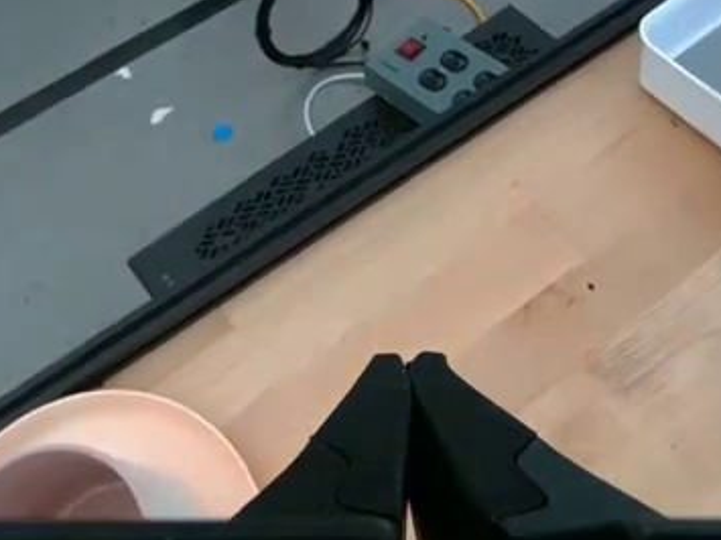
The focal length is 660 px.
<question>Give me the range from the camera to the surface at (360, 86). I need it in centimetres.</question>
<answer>158.6 centimetres</answer>
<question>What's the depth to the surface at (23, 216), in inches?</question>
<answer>59.3 inches</answer>
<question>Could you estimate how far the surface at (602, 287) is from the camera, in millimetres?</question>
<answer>399 millimetres</answer>
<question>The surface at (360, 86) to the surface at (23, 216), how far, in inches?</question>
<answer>33.3 inches</answer>
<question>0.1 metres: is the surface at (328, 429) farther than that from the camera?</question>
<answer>no</answer>
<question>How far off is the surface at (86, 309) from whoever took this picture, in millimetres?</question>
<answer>1390 millimetres</answer>
